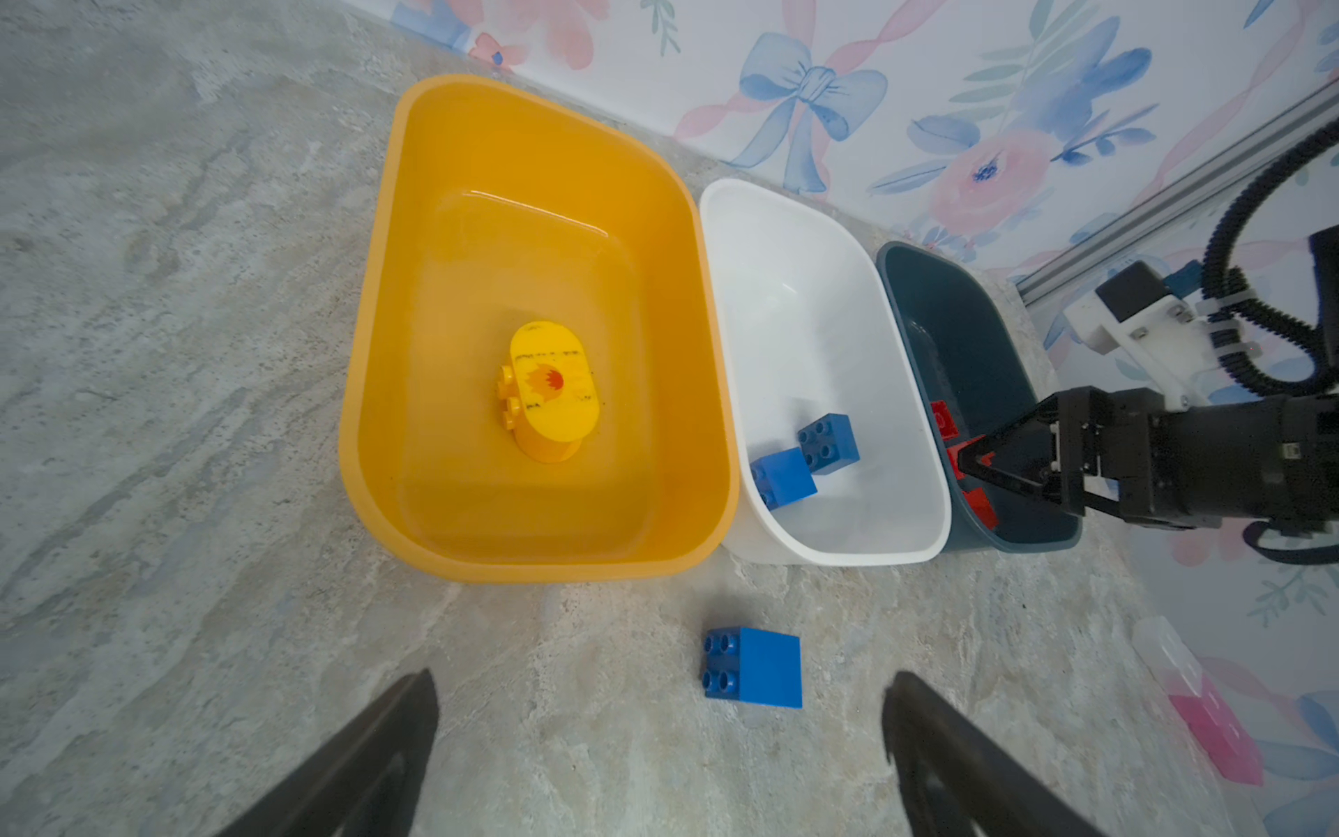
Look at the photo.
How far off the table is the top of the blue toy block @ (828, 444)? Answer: about 3.5 centimeters
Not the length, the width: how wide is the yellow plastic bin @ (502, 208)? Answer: about 16.3 centimeters
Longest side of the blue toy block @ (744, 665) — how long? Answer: about 4.9 centimeters
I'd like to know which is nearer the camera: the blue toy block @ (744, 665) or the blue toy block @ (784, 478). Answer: the blue toy block @ (744, 665)
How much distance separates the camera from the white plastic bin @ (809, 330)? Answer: about 39.7 centimeters
